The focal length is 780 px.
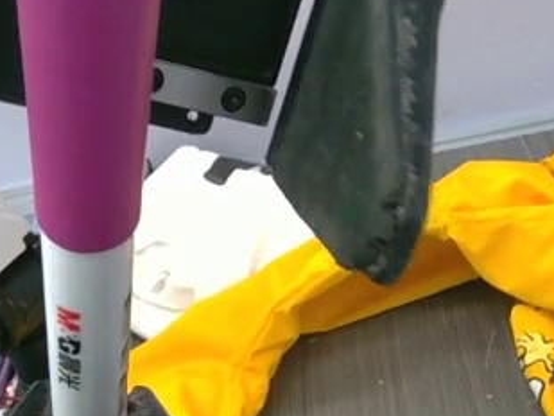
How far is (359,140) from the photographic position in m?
0.122

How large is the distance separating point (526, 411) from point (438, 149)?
33.5cm

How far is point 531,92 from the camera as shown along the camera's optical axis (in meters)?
0.843

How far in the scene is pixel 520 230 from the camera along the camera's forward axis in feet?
1.804

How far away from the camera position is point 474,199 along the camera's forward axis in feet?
1.921

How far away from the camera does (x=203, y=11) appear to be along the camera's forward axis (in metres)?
0.186

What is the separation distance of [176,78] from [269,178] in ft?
1.908

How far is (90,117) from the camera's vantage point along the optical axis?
0.223 feet

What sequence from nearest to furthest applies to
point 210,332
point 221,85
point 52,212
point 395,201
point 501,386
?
point 52,212
point 395,201
point 221,85
point 501,386
point 210,332

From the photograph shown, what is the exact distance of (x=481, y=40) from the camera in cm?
81.0

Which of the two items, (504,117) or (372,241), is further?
(504,117)

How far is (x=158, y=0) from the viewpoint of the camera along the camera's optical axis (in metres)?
0.066

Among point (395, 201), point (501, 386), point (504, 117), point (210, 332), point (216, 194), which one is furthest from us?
point (504, 117)

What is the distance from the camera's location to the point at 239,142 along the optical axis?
2.877ft

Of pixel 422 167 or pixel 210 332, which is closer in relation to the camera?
pixel 422 167

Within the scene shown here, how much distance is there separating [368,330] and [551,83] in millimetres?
349

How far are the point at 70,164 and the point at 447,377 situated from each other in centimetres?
54.5

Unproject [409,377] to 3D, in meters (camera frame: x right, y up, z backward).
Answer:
(0.094, -0.125, -0.589)

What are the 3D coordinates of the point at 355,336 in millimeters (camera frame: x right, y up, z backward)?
(60, -102, -631)

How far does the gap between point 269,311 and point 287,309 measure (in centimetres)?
1.5

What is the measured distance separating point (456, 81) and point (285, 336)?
37.3 cm

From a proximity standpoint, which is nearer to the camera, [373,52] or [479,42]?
[373,52]

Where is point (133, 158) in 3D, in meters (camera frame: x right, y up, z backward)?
(-0.014, 0.005, -0.074)
